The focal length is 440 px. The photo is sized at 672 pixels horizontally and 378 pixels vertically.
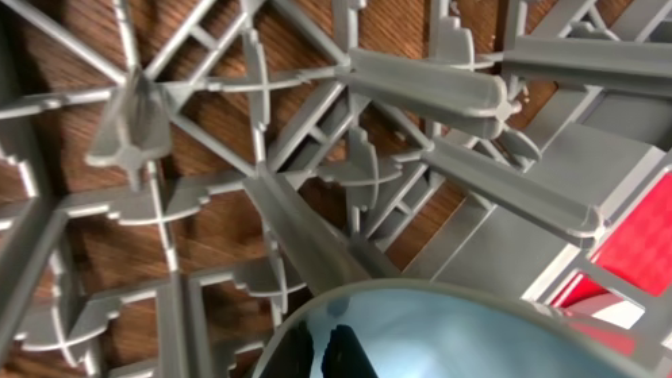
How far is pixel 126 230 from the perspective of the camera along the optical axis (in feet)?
0.535

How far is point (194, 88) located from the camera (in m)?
0.142

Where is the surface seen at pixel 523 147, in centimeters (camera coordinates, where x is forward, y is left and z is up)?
(19.9, -8.4, 1.8)

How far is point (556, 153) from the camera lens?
197mm

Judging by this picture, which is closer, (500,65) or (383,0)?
(383,0)

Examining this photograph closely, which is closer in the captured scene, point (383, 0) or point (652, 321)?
point (652, 321)

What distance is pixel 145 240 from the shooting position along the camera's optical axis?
0.167 meters

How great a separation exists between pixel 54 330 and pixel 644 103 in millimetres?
245

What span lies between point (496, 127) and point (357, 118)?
0.076 m

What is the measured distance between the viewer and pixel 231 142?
163 millimetres

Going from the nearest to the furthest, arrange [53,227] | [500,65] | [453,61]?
[53,227] < [453,61] < [500,65]

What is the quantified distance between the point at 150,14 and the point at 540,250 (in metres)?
0.168

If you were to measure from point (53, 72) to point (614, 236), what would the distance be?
12.00 inches

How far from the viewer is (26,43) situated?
0.130 m

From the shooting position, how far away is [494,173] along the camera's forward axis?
15.6 centimetres

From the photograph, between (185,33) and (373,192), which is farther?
(373,192)

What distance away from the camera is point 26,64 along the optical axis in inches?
5.18

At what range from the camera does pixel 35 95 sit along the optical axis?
0.425 ft

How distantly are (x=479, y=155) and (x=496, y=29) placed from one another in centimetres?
6.2

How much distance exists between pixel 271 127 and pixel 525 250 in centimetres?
11.6

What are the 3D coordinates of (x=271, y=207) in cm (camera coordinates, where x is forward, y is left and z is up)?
(13.8, 2.1, -0.6)

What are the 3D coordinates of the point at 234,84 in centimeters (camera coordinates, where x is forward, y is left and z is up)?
(14.0, 3.3, 3.4)

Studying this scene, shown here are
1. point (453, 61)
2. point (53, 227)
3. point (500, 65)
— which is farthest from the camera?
point (500, 65)
